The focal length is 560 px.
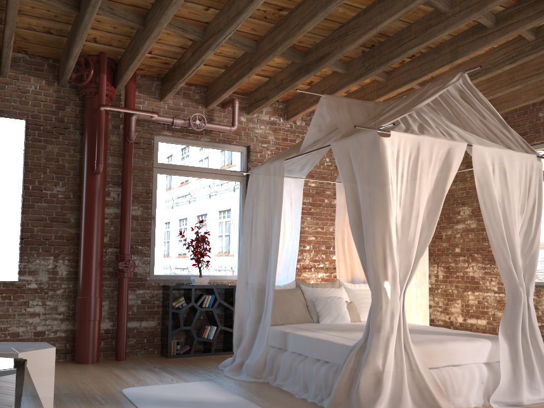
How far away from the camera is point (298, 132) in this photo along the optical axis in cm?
788

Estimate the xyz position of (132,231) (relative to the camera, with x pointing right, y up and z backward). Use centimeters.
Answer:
(-165, -33, -669)

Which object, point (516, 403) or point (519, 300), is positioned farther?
point (519, 300)

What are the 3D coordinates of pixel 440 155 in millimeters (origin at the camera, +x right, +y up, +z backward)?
(1312, 375, -4353)

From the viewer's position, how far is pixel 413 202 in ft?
13.6

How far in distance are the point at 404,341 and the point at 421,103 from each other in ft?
5.94

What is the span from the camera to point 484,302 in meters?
7.44

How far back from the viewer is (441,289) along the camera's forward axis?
817cm

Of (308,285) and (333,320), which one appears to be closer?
(333,320)

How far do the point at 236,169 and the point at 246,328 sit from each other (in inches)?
98.0

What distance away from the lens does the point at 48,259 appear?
624cm

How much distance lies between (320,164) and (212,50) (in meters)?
2.89

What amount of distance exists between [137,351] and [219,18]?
3.84 metres

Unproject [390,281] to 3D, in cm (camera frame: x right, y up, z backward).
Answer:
(86, -56, -399)

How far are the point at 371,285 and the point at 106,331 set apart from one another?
12.0 feet

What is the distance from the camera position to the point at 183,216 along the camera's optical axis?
710 centimetres

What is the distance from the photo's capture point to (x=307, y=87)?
7303 mm

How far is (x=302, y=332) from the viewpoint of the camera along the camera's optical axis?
507cm

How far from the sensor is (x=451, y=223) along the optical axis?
26.6 ft

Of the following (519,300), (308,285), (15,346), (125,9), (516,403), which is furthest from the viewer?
(308,285)

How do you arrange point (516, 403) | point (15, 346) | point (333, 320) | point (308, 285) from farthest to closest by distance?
point (308, 285), point (333, 320), point (516, 403), point (15, 346)

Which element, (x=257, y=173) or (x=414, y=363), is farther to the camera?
(x=257, y=173)

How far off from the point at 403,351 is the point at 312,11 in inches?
118
